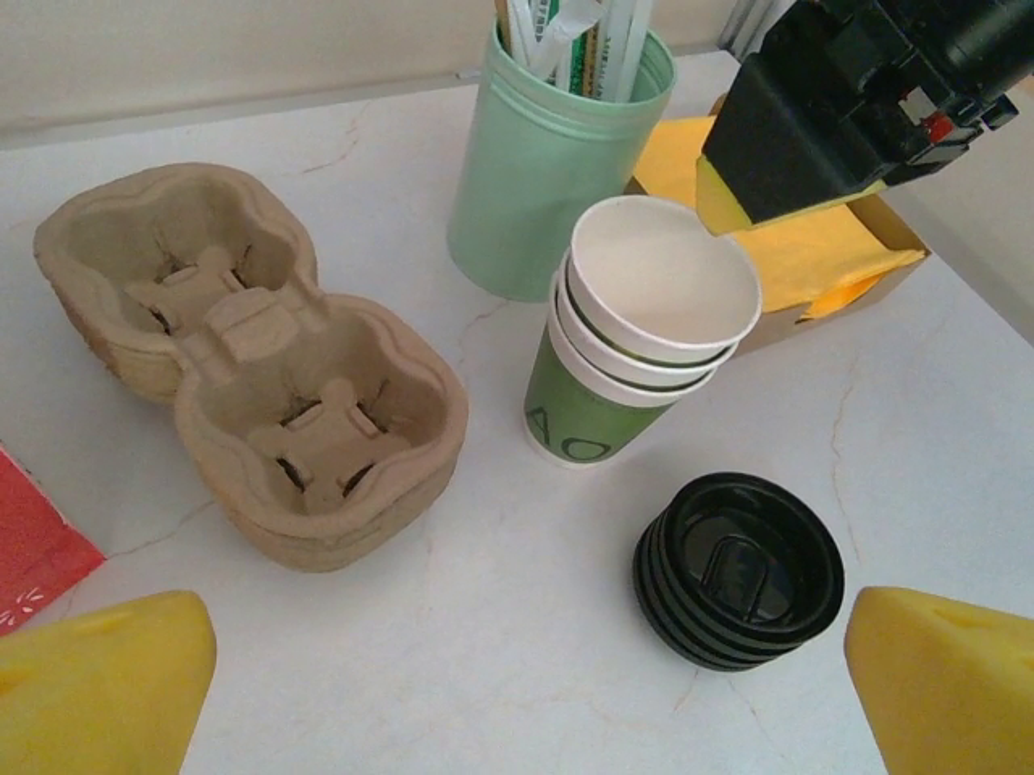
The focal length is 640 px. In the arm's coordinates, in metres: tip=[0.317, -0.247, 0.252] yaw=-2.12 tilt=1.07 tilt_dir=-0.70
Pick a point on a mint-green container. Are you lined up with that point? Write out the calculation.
Mint-green container: at (550, 178)
Where the gripper would land if it went straight down: (396, 757)
Offset right in the image ~ 0.049 m
Offset up in the image ~ 0.273 m
Image right, in the arm's axes = (cos(yaw), sin(yaw)) = (cos(-2.12), sin(-2.12)) = (-0.522, -0.853)
Image up, in the arm's axes = (-sin(yaw), cos(yaw)) = (0.853, -0.522)
Move = offset right * image right + offset up * image up = 0.049 * (-0.522, -0.853) + 0.273 * (0.853, -0.522) = (0.207, -0.184) m
Target = tip + move = (0.317, -0.247) + (0.207, -0.184) = (0.524, -0.431) m
Length of the move = sqrt(0.207**2 + (-0.184)**2) = 0.277 m
Lined up (within 0.02 m)? 0.277 >= 0.02, so no
